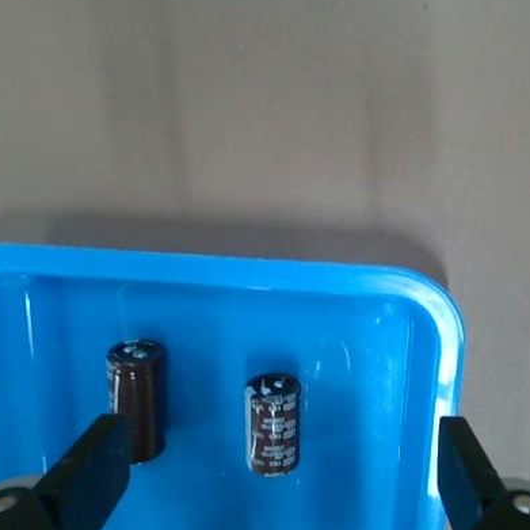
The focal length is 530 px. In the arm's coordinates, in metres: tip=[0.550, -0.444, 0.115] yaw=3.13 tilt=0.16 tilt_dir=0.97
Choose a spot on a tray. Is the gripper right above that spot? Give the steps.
Tray: at (368, 335)
Where the gripper would land: (317, 310)
Offset right in the image ≈ 0.028 m
Offset up in the image ≈ -0.014 m
Image right, in the arm's axes = (cos(yaw), sin(yaw)) = (cos(3.13), sin(3.13)) = (-1.000, 0.012)
Image up, in the arm's axes = (-sin(yaw), cos(yaw)) = (-0.012, -1.000)
Move = offset right · image right + offset up · image up = 0.028 · (-1.000, 0.012) + (-0.014) · (-0.012, -1.000) = (-0.028, 0.014) m
Goal = tip + move = (0.550, -0.444) + (-0.028, 0.014) = (0.522, -0.430) m
Distance to move = √((-0.028)² + 0.014²) = 0.031 m
Lined up (within 0.02 m)? 0.031 ≥ 0.02, so no
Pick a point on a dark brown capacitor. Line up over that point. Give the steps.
Dark brown capacitor: at (136, 361)
Where the gripper would land: (317, 310)
Offset right in the image ≈ -0.093 m
Offset up in the image ≈ -0.021 m
Image right, in the arm's axes = (cos(yaw), sin(yaw)) = (cos(3.13), sin(3.13)) = (-1.000, 0.012)
Image up, in the arm's axes = (-sin(yaw), cos(yaw)) = (-0.012, -1.000)
Move = offset right · image right + offset up · image up = -0.093 · (-1.000, 0.012) + (-0.021) · (-0.012, -1.000) = (0.093, 0.020) m
Goal = tip + move = (0.550, -0.444) + (0.093, 0.020) = (0.643, -0.424) m
Distance to move = √(0.093² + 0.020²) = 0.095 m
Lined up already (within 0.02 m)? 0.095 ≥ 0.02, so no
